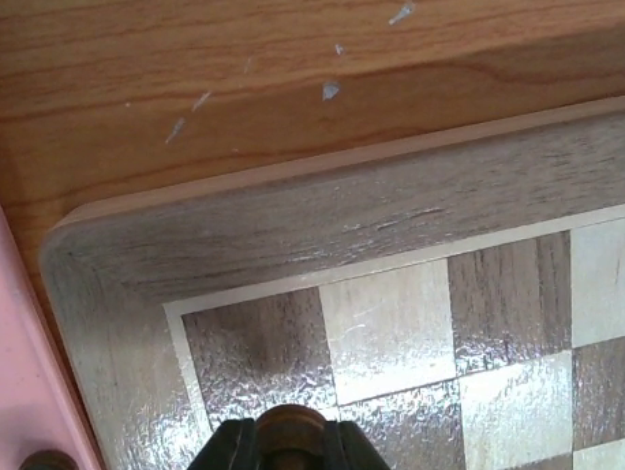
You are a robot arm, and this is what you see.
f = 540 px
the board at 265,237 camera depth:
0.11 m
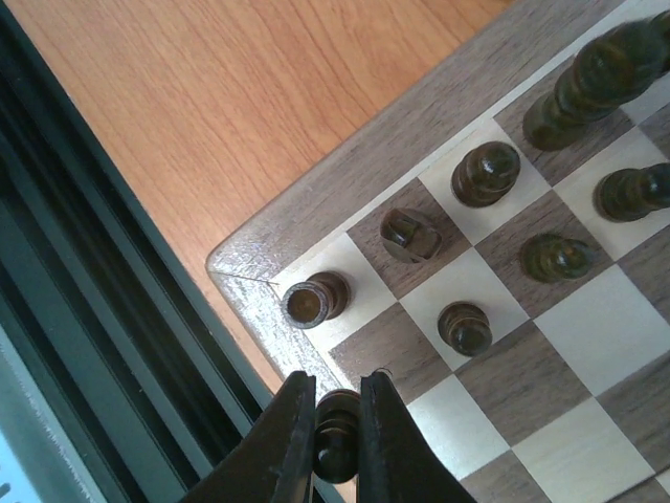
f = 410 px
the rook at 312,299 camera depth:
0.11 m
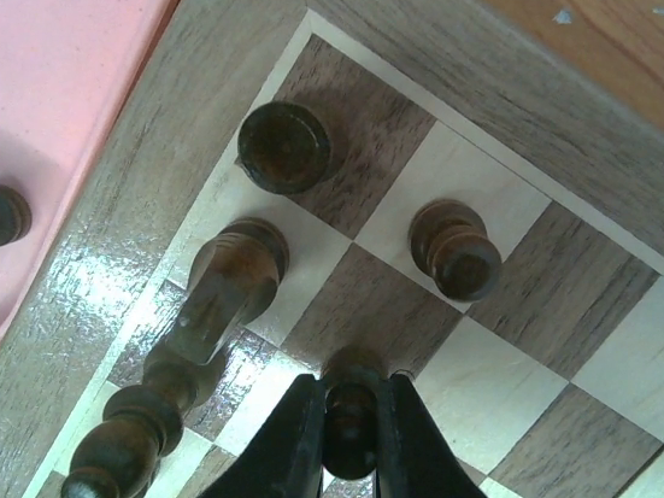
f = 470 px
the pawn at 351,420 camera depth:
0.08 m
